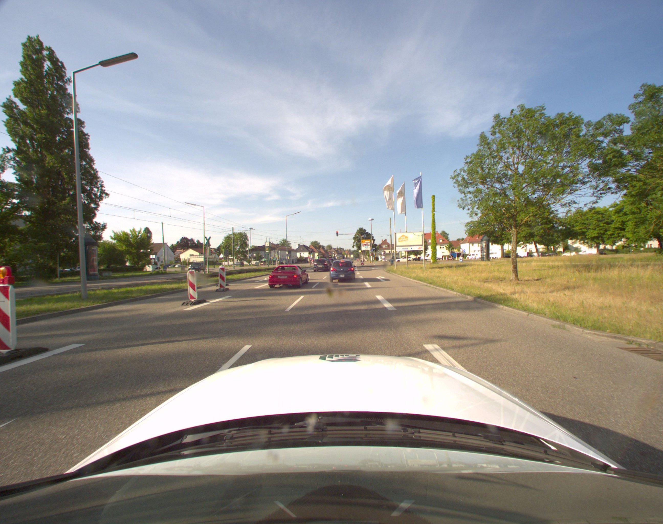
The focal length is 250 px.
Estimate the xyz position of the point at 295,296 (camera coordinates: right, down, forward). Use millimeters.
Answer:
(-1675, 1472, 10272)

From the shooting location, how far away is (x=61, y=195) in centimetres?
3136

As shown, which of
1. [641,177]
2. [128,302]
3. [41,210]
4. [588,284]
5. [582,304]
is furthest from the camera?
[41,210]

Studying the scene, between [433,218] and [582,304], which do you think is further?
[433,218]

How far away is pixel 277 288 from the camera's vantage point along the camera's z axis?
13.2m

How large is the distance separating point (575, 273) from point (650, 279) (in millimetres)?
3428

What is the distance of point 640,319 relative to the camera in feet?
17.7

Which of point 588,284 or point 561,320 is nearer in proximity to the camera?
point 561,320

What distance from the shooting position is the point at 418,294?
418 inches

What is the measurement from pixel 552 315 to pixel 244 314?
7839mm

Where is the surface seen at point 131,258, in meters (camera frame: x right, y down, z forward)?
(-49.29, -0.56, 59.66)

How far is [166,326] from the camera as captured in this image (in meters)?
5.86

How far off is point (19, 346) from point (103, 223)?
147 ft

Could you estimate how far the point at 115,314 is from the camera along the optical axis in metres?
7.23

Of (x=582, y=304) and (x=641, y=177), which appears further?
(x=641, y=177)

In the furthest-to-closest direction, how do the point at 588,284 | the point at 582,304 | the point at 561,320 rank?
1. the point at 588,284
2. the point at 582,304
3. the point at 561,320

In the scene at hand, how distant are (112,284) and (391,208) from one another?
28121 mm

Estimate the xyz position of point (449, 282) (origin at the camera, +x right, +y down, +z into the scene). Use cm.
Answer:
(628, 120, 1375)

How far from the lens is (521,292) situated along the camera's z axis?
956 cm

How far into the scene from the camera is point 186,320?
6447 mm

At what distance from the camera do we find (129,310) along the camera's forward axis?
7806 mm

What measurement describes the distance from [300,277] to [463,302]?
7.99 m

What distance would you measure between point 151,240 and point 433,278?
69.0 metres
